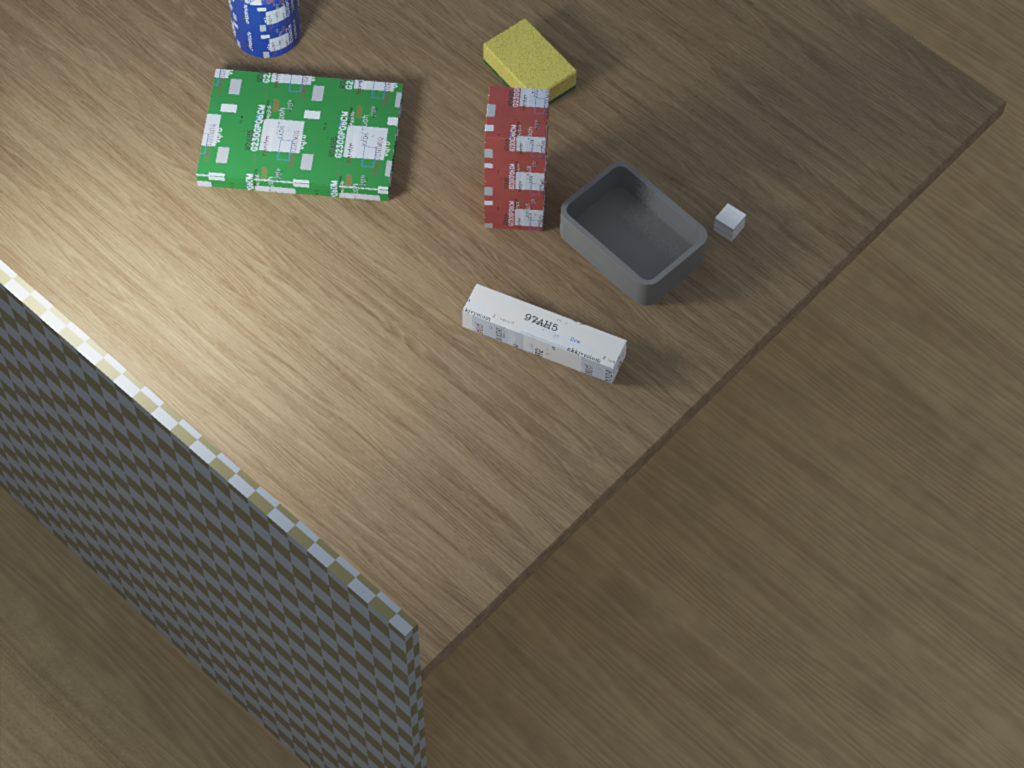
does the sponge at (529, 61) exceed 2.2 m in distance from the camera yes
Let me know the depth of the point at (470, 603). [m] Depth: 2.82 m.
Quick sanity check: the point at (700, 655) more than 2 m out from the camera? yes
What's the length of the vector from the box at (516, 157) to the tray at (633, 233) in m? Best guess: 0.21 m.
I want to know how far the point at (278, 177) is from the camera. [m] Estimated at 3.08 m.
